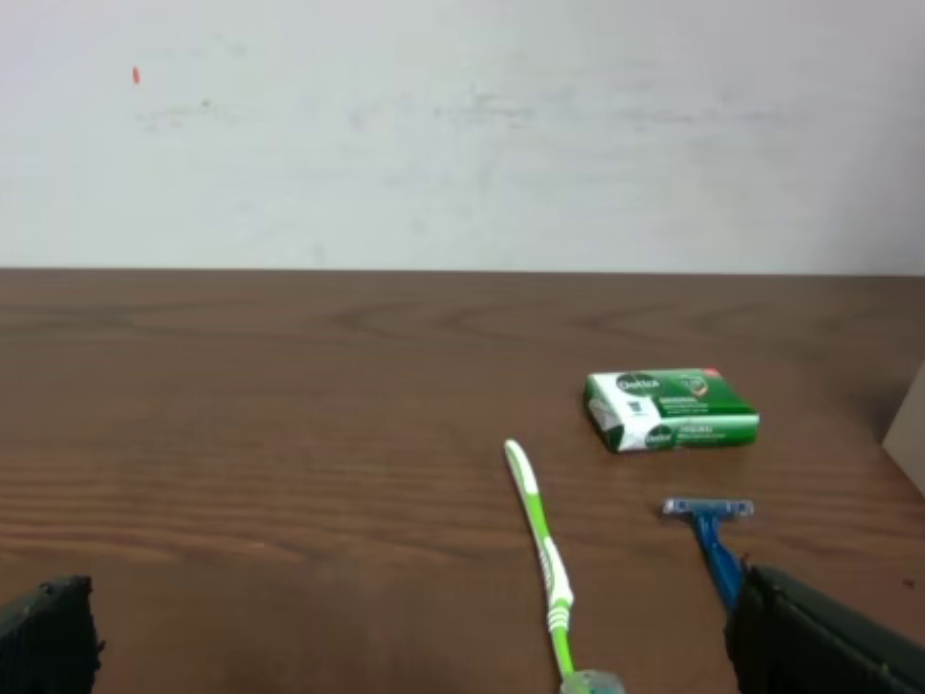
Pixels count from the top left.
the green-and-white Dettol soap packet end-to-end length = 9 cm.
deeper object, the blue razor vs the green toothbrush = The blue razor.
measured distance the green toothbrush seen at column 596, row 686 to the blue razor seen at column 707, row 512 = 13 cm.
